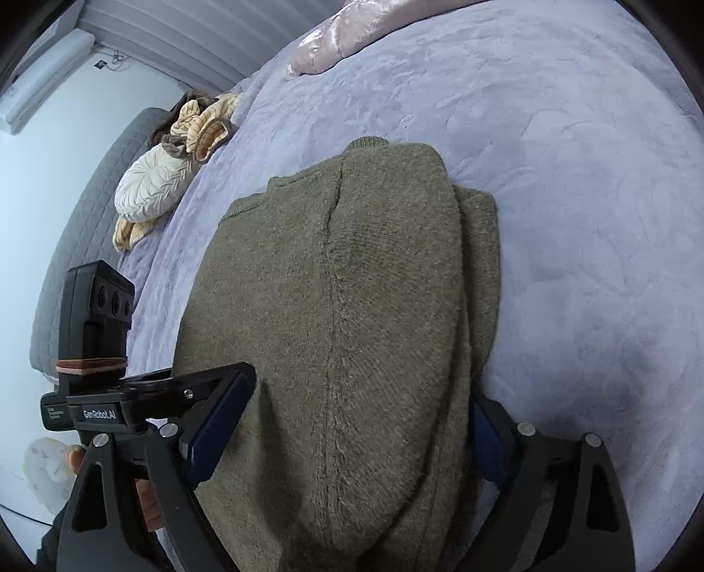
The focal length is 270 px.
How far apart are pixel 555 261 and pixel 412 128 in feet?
0.40

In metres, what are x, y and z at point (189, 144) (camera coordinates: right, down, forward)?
(-0.436, -0.436, 0.571)

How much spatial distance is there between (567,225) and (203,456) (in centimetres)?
15.6

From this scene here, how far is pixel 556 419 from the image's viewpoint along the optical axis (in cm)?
6.5

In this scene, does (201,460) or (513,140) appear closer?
(201,460)

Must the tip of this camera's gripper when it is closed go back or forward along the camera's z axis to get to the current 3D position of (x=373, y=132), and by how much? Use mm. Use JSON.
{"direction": "forward", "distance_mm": 39}

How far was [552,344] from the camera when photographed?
75 mm

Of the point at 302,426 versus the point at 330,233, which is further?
the point at 330,233

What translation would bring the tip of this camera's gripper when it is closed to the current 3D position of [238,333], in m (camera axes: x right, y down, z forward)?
(-0.061, -0.018, 0.014)

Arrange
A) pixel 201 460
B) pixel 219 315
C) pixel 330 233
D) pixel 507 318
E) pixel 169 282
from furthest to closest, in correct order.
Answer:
pixel 169 282, pixel 219 315, pixel 330 233, pixel 507 318, pixel 201 460

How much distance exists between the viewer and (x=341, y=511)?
72 mm

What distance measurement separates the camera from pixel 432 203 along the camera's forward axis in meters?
0.10

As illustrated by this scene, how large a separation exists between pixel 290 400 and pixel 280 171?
0.23 metres

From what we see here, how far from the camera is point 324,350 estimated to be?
101 millimetres

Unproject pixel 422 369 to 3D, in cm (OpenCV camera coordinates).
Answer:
(2.5, 2.2, 8.2)

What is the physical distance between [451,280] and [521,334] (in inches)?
1.35

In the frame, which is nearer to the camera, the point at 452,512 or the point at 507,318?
the point at 452,512

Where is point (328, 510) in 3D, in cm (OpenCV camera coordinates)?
(-0.6, 7.5, 7.5)

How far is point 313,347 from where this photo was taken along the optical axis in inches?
4.18

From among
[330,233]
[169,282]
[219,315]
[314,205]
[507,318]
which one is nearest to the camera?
[507,318]

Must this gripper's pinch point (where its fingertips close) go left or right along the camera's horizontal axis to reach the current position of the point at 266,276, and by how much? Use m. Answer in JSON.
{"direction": "left", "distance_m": 0.045}

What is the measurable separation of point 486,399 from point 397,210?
0.264 feet

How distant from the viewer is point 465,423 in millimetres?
79

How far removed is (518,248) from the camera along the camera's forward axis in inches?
3.61

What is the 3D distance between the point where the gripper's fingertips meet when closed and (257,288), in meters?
0.07

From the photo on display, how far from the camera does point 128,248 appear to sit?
0.77m
